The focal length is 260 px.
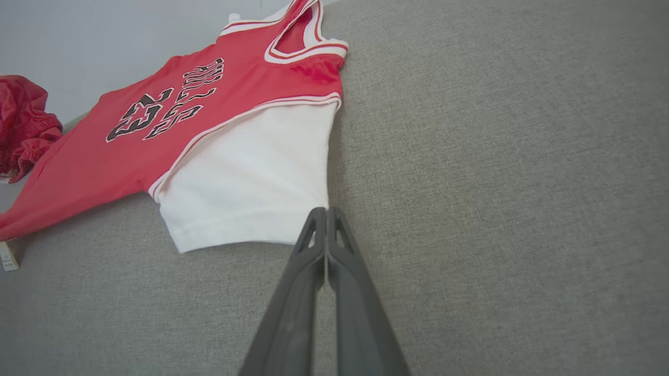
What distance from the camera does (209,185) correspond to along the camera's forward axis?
18.0 cm

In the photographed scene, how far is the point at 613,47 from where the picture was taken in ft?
0.531

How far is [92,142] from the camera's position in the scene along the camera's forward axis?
297mm

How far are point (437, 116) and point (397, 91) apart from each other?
0.039m

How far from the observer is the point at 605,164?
4.98 inches

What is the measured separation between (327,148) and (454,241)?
0.094 m

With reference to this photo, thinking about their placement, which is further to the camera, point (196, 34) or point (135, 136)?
point (196, 34)

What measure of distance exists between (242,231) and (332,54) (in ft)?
0.540

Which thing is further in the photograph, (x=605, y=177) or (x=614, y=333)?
(x=605, y=177)

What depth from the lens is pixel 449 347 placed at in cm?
11.2

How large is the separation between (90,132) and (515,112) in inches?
18.03

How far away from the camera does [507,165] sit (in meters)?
0.141

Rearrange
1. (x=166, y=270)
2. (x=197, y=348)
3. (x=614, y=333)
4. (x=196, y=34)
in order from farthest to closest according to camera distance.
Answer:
(x=196, y=34), (x=166, y=270), (x=197, y=348), (x=614, y=333)

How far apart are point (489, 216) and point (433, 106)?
8.3 centimetres

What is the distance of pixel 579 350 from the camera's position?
9.8 centimetres

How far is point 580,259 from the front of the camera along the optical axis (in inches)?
4.35

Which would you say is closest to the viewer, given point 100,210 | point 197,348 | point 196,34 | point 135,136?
point 197,348

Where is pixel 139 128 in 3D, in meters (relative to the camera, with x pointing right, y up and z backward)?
(-0.211, 0.063, -0.276)

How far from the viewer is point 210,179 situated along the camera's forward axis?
0.594ft

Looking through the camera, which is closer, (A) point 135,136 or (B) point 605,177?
(B) point 605,177

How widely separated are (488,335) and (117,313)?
0.233 meters

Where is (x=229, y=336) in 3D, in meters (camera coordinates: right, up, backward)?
(-0.059, -0.086, -0.147)

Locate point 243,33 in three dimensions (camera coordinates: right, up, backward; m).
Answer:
(-0.120, 0.206, -0.342)
